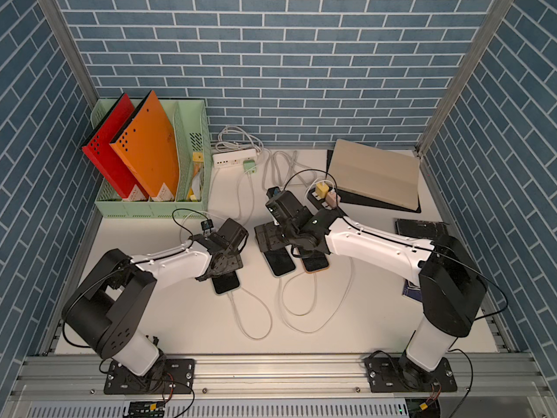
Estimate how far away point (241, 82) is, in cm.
105.0
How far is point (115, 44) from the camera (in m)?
0.952
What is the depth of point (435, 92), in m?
1.084
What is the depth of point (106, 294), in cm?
48.5
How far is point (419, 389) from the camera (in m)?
0.675
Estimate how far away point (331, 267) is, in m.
0.933
